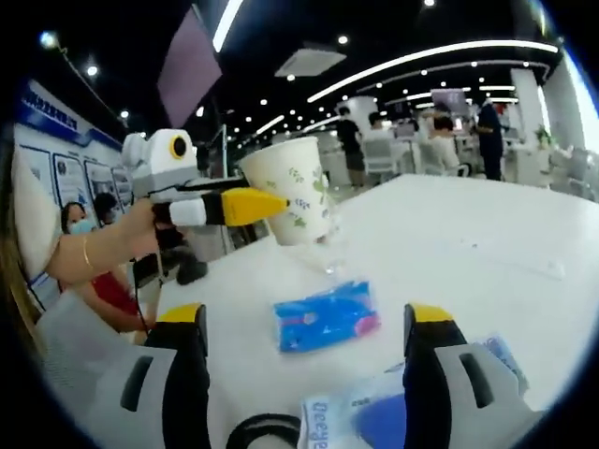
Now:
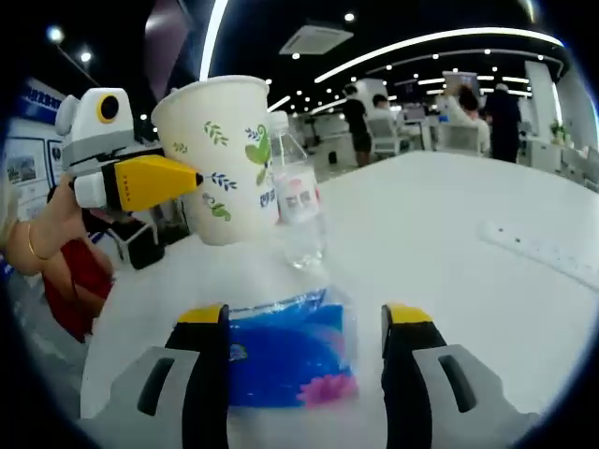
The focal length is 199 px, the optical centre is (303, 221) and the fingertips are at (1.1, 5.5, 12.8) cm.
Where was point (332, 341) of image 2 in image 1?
[364, 300]
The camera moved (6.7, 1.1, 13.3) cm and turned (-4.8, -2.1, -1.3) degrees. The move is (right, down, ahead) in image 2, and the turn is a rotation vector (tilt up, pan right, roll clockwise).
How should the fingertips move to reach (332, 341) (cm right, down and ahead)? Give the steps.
Same point in image 1: (364, 300)
Lens distortion: significant, but it mostly cancels in the depth
Corrected for the turn = (364, 300) rotated by (4.8, 2.1, 1.3) degrees = (369, 283)
Shift in y = 283 - 341 = -58 px
Pixels from centre = 283 - 221 = 62 px
Depth = (focal length * move down - pixels from centre * move ahead) / shift = (199 * 1.1 - 62 * 13.3) / (-58) = (218.9 - 824.6) / (-58) = -605.7 / (-58) = 10.4 cm
Right of the camera ≈ 1.8 cm
Down from the camera ≈ 7.3 cm
From the fingertips = (right, down, depth) - fingertips = (1.8, 7.3, 10.4) - (1.1, 5.5, 12.8) = (0.7, 1.8, -2.4) cm
If I closed now, would that point be between the fingertips? maybe
